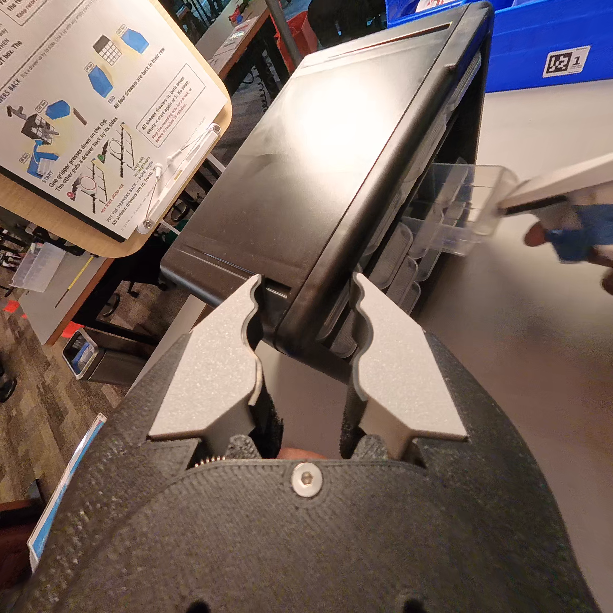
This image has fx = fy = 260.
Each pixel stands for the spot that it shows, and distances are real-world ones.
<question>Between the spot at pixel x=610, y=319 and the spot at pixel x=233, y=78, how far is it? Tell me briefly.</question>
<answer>82.2 inches</answer>
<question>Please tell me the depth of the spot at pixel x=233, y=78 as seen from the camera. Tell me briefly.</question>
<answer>The depth is 62.4 inches.</answer>
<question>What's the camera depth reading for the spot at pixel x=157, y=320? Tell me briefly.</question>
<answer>Maybe 80.8 inches.</answer>
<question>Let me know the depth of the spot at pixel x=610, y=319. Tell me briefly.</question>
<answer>The camera is 9.4 inches from the spot at pixel x=610, y=319.</answer>
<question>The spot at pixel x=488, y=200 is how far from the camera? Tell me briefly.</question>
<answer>Estimated at 7.0 inches.</answer>
